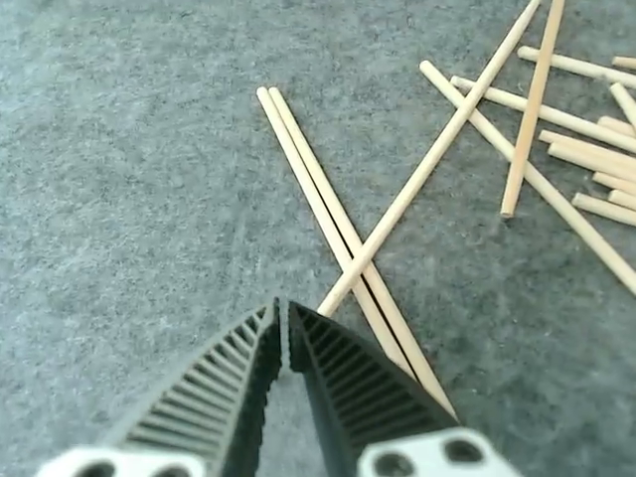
Which one is more distant from the lens: the surface at <572, 305> or the surface at <74, 72>? Answer in a sentence.
Of the surface at <572, 305> and the surface at <74, 72>, the more distant from the viewpoint is the surface at <74, 72>.

I'm trying to tell which is farther from the camera, the surface at <613, 434> or the surface at <22, 65>. Answer in a sentence.
Depth comparison of the surface at <613, 434> and the surface at <22, 65>: the farther is the surface at <22, 65>.

Not the pixel distance, the real one: how far is the surface at <315, 211> from the surface at <73, 341>, in inches? A rough figure will do. Answer in a sentence.
The distance from the surface at <315, 211> to the surface at <73, 341> is 4 inches.

Straight-line distance, the surface at <74, 72> to the surface at <503, 214>, in inches? A rough figure will do. Answer in a sentence.
The distance of the surface at <74, 72> from the surface at <503, 214> is about 9 inches.

The surface at <503, 214>: less than 10 inches from camera? (yes/no)
Yes.

